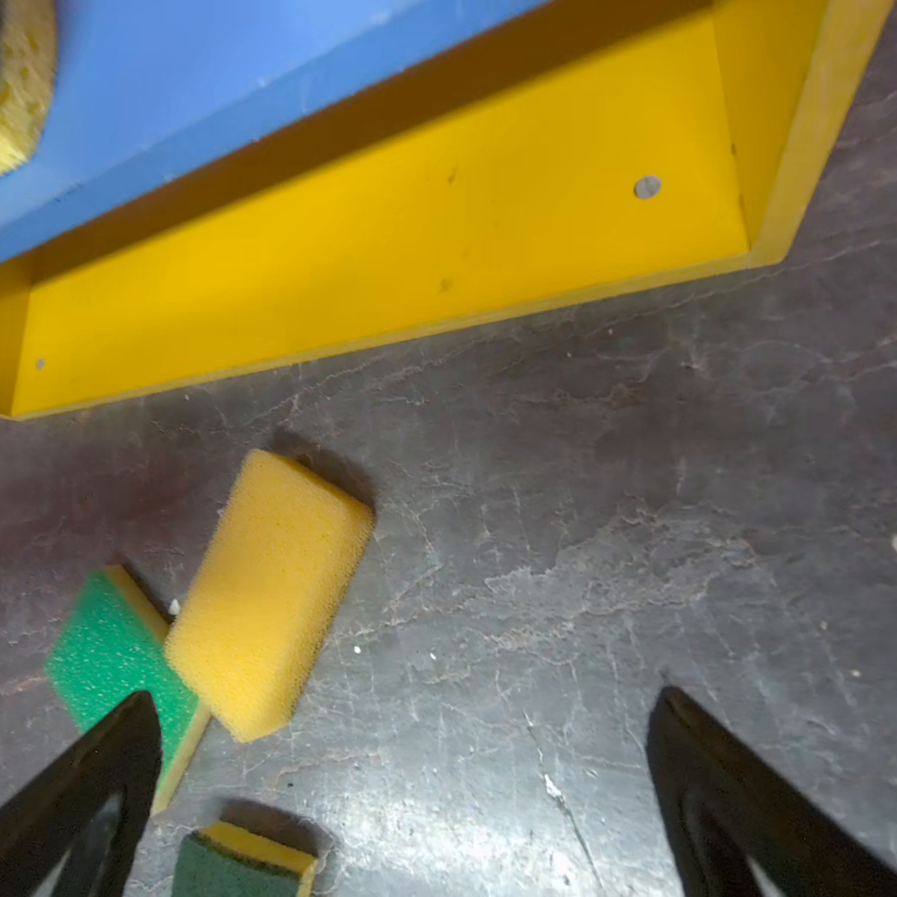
In terms of depth, which comes first from the camera: the bright green sponge seen at (108, 655) or the plain yellow rectangular foam sponge seen at (293, 534)?
The plain yellow rectangular foam sponge
From where this photo was taken, how far away is the blue board? Roughly is fine.
13 centimetres
What's the physical length of the plain yellow rectangular foam sponge seen at (293, 534)? Roughly is fine.
11 centimetres
